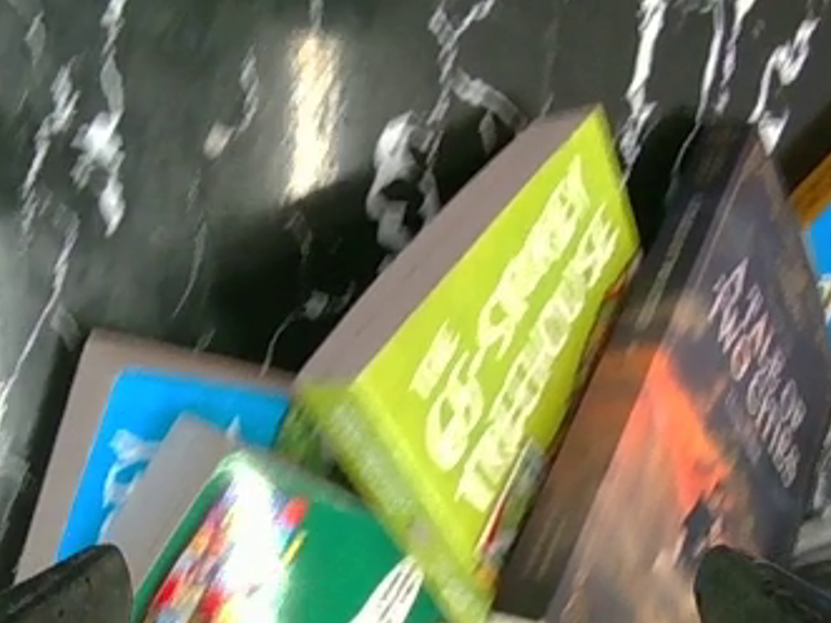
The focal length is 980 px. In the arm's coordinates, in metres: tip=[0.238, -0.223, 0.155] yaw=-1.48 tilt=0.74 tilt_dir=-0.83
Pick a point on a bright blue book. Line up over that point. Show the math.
Bright blue book: pixel (136, 388)
Where the gripper would land: (91, 313)
Gap right in the picture ≈ 0.001 m
Gap up in the picture ≈ -0.012 m
Picture right, in the arm's axes = (cos(yaw), sin(yaw)) = (cos(-1.48), sin(-1.48)) = (0.091, -0.996)
Picture up, in the arm's axes = (-sin(yaw), cos(yaw)) = (0.996, 0.091)
Move = gap right × picture right + gap up × picture up = 0.001 × (0.091, -0.996) + (-0.012) × (0.996, 0.091) = (-0.012, -0.002) m
Goal = tip + move = (0.238, -0.223) + (-0.012, -0.002) = (0.226, -0.225) m
Length of the move = √((-0.012)² + (-0.002)²) = 0.012 m
Already lined up (within 0.02 m)? 0.012 < 0.02, so yes
